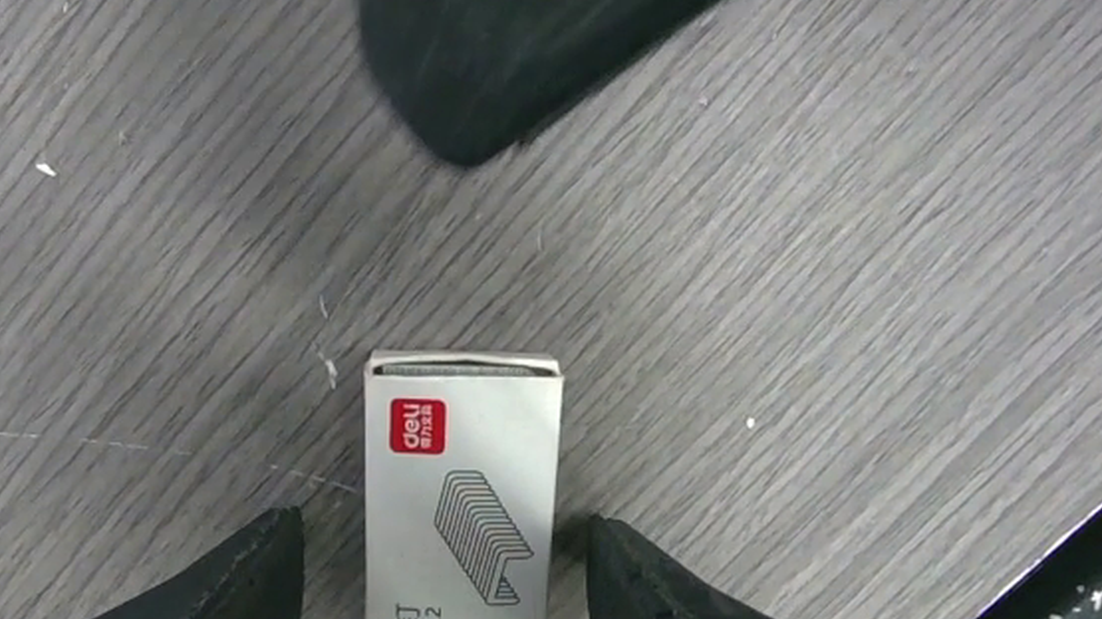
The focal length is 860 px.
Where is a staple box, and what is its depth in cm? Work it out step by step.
Pixel: (459, 409)
Opposite edges: (366, 526), (551, 526)
Apparent size = 551 - 366 = 185 px
Physical size ≈ 2.9 cm
Depth = focal length × physical size / apparent size = 860 × 2.9 / 185 = 13.5 cm
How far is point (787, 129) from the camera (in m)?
0.138
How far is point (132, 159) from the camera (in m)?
0.138
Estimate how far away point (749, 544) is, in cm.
15.2
